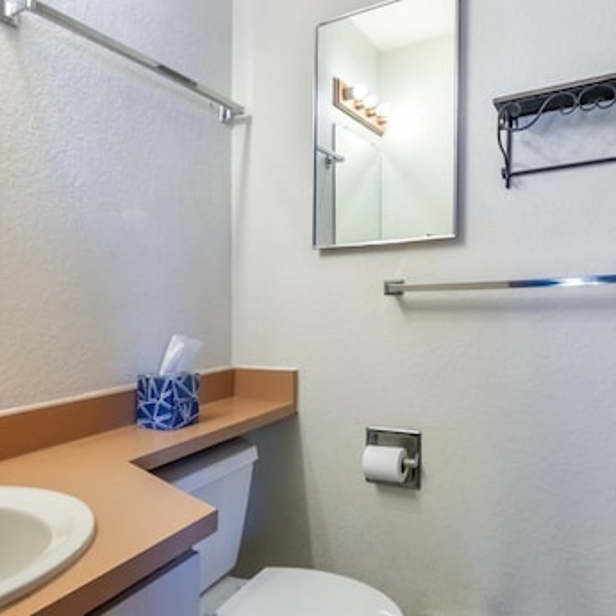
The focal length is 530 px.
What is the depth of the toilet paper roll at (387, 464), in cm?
144.2
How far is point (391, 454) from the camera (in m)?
1.483
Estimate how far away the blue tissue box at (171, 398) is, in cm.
132.6
